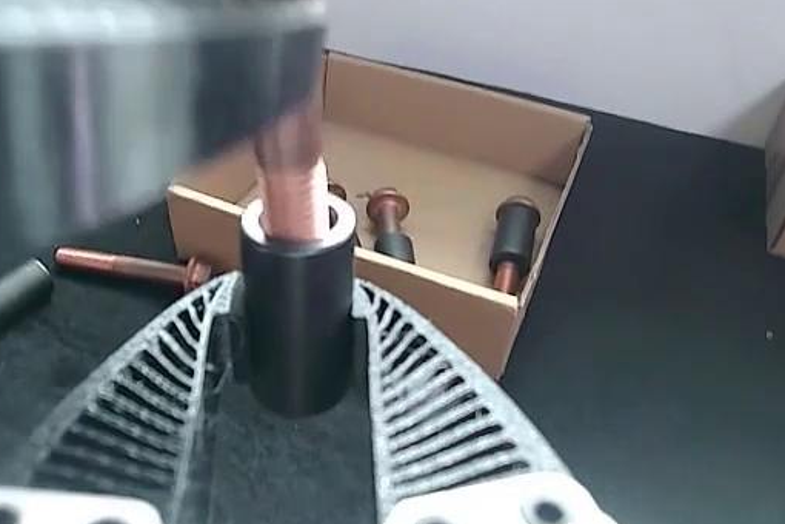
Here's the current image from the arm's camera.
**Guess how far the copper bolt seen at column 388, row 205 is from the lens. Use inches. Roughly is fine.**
Approximately 13 in.

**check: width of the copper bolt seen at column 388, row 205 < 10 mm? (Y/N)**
N.

